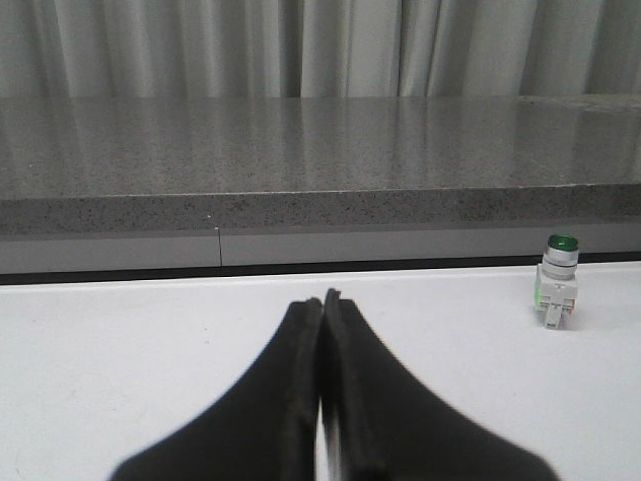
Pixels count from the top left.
The depth of the spot at x=342, y=381 is 3.4 inches.
The depth of the spot at x=478, y=438 is 2.6 inches.
The depth of the spot at x=46, y=60 is 41.7 inches.
